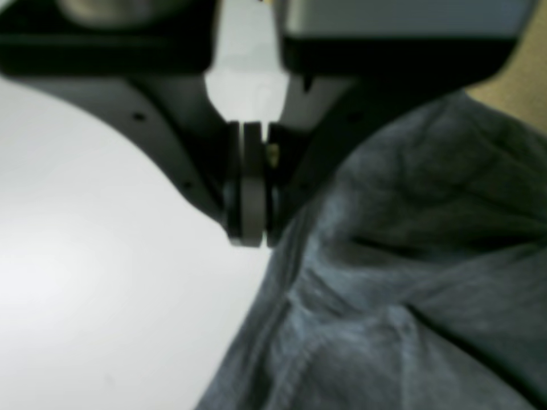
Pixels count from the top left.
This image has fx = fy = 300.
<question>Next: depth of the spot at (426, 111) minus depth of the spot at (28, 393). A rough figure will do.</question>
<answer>The additional distance from the camera to the spot at (426, 111), beyond the spot at (28, 393), is 0.08 m.</answer>
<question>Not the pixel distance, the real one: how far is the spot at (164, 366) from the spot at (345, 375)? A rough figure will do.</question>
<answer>The vector from the spot at (164, 366) to the spot at (345, 375) has a length of 0.10 m.</answer>
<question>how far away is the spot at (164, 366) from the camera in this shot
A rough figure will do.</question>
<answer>From the look of it, the spot at (164, 366) is 0.16 m from the camera.</answer>
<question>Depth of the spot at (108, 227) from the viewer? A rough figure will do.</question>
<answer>The range from the camera to the spot at (108, 227) is 0.18 m.</answer>
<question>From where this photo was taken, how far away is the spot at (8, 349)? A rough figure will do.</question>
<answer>From where the picture was taken, the spot at (8, 349) is about 0.15 m away.</answer>
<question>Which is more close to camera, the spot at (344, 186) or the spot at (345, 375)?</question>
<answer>Of the spot at (344, 186) and the spot at (345, 375), the lower depth value goes to the spot at (345, 375).</answer>
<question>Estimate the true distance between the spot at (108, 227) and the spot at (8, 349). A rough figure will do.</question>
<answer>The segment joining the spot at (108, 227) and the spot at (8, 349) has a length of 0.08 m.</answer>
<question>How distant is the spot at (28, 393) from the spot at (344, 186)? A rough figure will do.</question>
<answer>The distance separating the spot at (344, 186) and the spot at (28, 393) is roughly 0.21 m.</answer>
